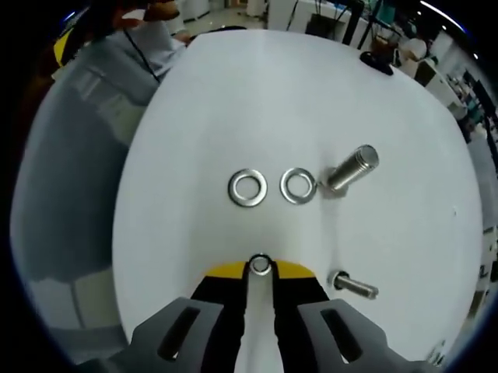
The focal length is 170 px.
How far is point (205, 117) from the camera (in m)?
0.177
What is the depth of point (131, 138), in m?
0.187
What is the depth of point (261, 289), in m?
0.124
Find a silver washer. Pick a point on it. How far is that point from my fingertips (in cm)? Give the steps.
Where the fingertips would meet: pixel (259, 264), depth ≈ 12.5 cm
Silver washer: pixel (243, 201), depth ≈ 14.6 cm
Ahead = object depth − fingertip depth = 14.6 − 12.5 = 2.1 cm
Right of the fingertips ≈ -1.4 cm
Down from the fingertips ≈ -5.1 cm
Total distance = √(ahead² + right² + down²) = √(2.1² + (-1.4)² + (-5.1)²) = 5.7 cm
